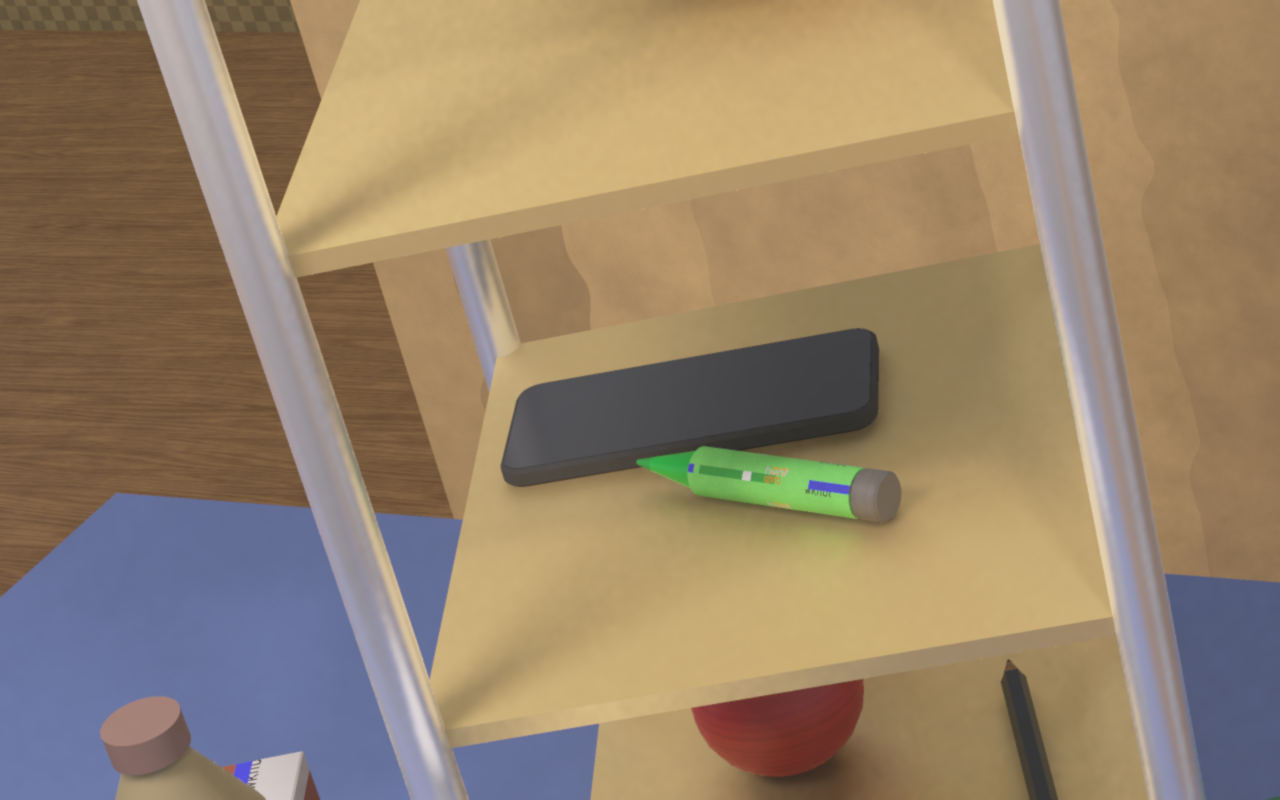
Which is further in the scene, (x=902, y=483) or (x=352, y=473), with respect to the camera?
(x=902, y=483)

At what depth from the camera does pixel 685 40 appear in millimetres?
958

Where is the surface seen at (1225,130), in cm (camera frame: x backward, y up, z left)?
(-147.7, 13.9, -30.1)

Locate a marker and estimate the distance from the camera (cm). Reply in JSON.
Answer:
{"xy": [783, 482], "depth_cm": 102.3}

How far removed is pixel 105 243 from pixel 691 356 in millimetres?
3452

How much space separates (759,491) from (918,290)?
6.59 inches

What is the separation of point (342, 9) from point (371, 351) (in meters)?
2.215

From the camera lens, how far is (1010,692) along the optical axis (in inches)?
47.20

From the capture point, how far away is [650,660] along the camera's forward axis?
3.179 feet

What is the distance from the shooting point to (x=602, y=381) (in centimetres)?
113.9

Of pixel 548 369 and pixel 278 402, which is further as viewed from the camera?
pixel 548 369

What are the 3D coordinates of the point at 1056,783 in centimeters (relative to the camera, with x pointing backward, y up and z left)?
(-115.5, -15.4, -16.7)

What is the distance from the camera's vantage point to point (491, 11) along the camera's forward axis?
40.55 inches

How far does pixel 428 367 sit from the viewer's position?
184.0 centimetres

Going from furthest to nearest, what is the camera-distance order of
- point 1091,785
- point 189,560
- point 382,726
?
point 189,560 → point 382,726 → point 1091,785

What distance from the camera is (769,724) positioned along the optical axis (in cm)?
116.5

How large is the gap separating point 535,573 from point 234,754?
348 millimetres

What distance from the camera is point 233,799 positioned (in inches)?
41.28
